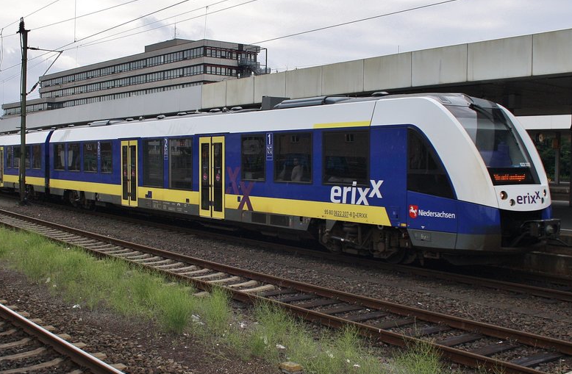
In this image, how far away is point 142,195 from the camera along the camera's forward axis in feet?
59.8

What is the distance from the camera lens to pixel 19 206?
25.0 meters

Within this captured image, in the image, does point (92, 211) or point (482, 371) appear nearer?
point (482, 371)

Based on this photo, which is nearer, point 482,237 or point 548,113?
point 482,237

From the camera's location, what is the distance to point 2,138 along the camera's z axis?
2947 cm

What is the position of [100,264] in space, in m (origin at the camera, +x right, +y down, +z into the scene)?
(-3.36, 1.41, 10.91)

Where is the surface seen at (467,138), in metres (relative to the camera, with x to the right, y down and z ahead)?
(2.89, -0.77, 10.02)

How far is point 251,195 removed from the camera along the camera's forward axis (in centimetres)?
1413

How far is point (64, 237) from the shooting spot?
1549cm

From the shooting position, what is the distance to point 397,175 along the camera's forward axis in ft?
35.8

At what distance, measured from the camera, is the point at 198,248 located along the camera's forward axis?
1416cm

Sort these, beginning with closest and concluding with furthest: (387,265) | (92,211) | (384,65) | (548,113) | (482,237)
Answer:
1. (482,237)
2. (387,265)
3. (384,65)
4. (92,211)
5. (548,113)

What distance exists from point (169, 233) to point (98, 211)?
6960mm

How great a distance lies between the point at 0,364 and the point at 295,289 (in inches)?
190

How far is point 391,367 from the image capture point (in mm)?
6342

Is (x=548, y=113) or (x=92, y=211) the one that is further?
(x=548, y=113)

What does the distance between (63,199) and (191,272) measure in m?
15.0

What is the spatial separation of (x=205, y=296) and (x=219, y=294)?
31.9 inches

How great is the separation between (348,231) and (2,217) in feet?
44.9

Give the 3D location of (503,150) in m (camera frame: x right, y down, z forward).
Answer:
(3.62, -0.60, 10.56)

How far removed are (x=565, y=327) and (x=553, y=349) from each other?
4.21ft

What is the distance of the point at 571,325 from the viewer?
8316 millimetres

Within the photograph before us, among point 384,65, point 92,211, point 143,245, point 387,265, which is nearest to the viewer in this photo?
point 387,265
